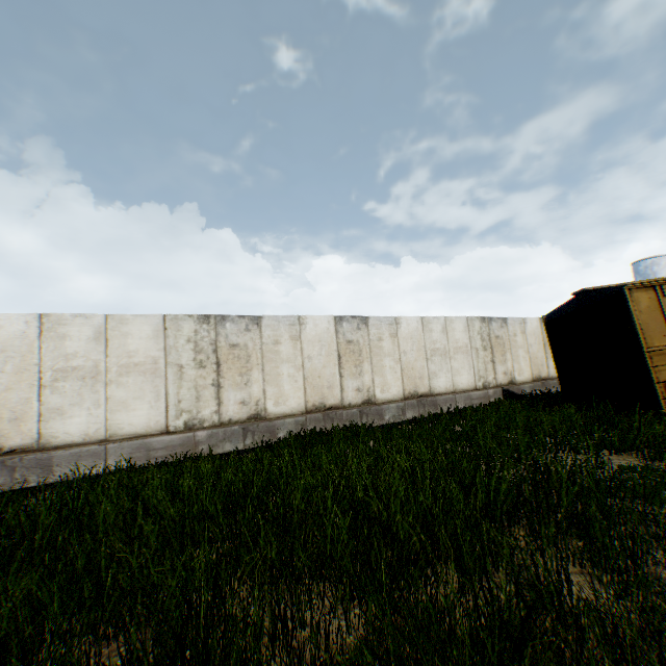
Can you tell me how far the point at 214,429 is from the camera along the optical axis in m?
8.61

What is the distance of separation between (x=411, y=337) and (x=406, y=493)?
824 centimetres

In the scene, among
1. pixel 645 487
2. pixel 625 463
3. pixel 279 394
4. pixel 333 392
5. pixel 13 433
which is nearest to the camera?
pixel 645 487

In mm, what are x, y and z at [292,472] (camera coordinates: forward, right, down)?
(5801, -698, 2438)

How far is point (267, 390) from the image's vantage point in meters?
9.42

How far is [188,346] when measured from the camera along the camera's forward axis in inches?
340

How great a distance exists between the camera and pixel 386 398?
11227 millimetres

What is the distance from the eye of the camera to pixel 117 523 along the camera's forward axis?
4289 millimetres

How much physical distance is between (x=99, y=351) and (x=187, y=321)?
6.69 ft

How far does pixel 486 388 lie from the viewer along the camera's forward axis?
13523 millimetres

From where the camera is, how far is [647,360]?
8.12 metres

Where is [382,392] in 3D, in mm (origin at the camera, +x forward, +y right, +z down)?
(11180, 1659, 2009)

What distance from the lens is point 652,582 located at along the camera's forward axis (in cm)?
272

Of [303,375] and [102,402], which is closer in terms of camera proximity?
[102,402]

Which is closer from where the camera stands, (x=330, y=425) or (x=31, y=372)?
(x=31, y=372)

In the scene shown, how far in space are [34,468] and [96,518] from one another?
4.34 metres

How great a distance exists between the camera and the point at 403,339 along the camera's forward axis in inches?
469

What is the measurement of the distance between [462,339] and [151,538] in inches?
477

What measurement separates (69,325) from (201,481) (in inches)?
195

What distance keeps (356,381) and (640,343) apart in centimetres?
740

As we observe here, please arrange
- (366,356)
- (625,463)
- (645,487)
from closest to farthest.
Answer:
1. (645,487)
2. (625,463)
3. (366,356)

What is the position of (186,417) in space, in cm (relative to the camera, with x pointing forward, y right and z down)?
(838, -368, 213)

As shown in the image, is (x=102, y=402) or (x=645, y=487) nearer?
(x=645, y=487)
